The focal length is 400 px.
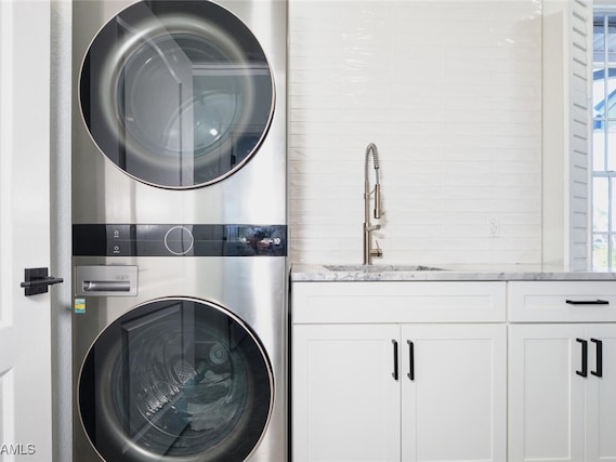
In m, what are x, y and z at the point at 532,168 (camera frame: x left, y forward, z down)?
(-1.22, 2.20, -0.34)

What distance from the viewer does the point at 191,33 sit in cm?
135

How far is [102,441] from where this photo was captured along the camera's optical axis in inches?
53.0

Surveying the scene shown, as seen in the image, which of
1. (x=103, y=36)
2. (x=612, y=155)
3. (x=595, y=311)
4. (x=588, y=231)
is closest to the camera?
(x=103, y=36)

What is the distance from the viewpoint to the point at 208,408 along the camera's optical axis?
1.36m

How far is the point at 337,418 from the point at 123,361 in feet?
2.59

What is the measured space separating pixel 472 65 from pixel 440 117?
1.09 ft

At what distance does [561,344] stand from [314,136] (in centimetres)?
145

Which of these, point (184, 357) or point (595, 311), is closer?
point (184, 357)

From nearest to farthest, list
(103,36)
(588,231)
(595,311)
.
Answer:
(103,36)
(595,311)
(588,231)

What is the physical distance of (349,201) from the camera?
2142 mm

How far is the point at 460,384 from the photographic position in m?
1.55

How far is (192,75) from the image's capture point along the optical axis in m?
1.34

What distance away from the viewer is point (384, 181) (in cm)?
216

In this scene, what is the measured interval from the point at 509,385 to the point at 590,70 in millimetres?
1590

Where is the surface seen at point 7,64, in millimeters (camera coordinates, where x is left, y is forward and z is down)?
(784, 1049, -434)

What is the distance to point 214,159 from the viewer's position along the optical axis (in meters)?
1.35

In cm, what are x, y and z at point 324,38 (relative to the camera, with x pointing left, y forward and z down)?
(-9, 213, -102)

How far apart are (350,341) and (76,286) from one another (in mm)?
982

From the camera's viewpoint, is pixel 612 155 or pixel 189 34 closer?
pixel 189 34

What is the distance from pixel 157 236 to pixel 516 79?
2023 mm

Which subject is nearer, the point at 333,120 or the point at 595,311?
the point at 595,311

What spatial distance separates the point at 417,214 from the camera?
2.18m
